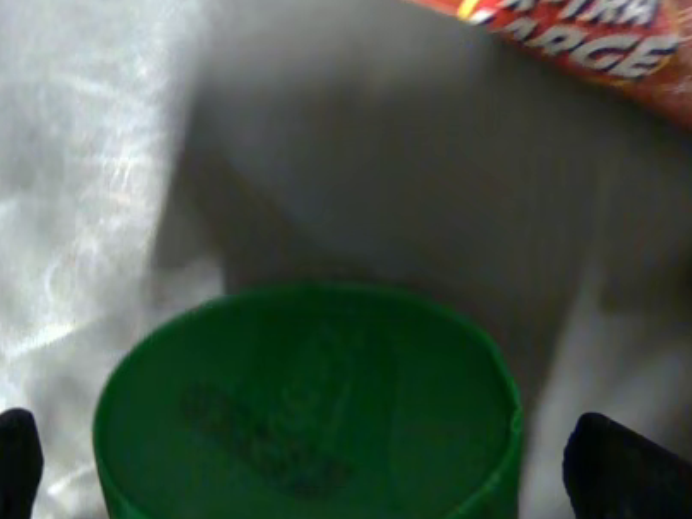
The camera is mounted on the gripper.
At what distance from the camera does the point at (321,220) appear?

4.6 inches

How much is the distance from the point at (463,28) to the point at (511,21)?

0.5 inches

Estimate the distance from the camera to the point at (463,28).

4.0 inches

For this image, determine the depth of the point at (52,312).

4.8 inches

If you measured from the camera, would the point at (319,178) or the point at (511,21) be closer?

the point at (511,21)

